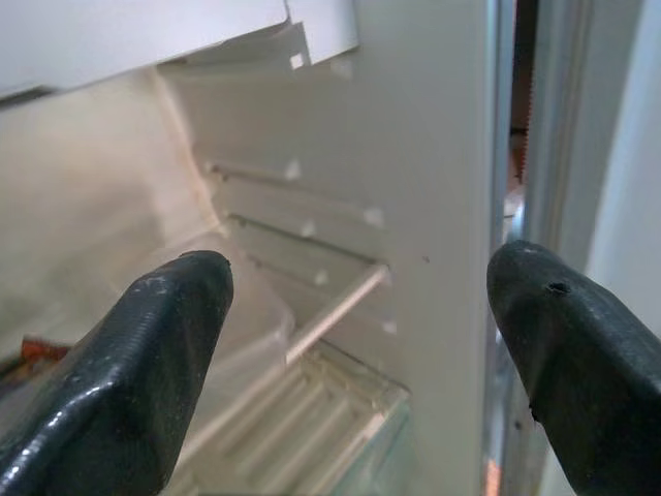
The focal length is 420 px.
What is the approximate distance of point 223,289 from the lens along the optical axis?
0.311 feet

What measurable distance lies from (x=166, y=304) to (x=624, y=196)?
233 mm

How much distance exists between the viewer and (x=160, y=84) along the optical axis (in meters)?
0.431

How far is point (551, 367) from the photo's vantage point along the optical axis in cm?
7.4

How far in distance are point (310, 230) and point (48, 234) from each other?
0.247m

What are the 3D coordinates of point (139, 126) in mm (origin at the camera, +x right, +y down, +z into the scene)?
(-199, -124, 432)

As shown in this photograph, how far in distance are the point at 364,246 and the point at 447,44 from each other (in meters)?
0.185

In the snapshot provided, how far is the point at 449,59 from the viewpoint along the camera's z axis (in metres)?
0.229

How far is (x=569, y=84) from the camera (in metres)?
0.204

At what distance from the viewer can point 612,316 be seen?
0.065 metres

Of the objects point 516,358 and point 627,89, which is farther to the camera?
point 627,89

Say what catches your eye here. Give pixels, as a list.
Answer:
- clear shelf (331, 311)

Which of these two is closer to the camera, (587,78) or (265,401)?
(587,78)

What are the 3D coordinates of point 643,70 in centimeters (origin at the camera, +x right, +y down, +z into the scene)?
(13.5, -7.7, 18.3)

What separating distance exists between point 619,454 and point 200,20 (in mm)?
209

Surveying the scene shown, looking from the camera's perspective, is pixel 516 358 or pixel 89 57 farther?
pixel 89 57

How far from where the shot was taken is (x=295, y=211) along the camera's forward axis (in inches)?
16.03

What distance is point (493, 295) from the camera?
0.317ft
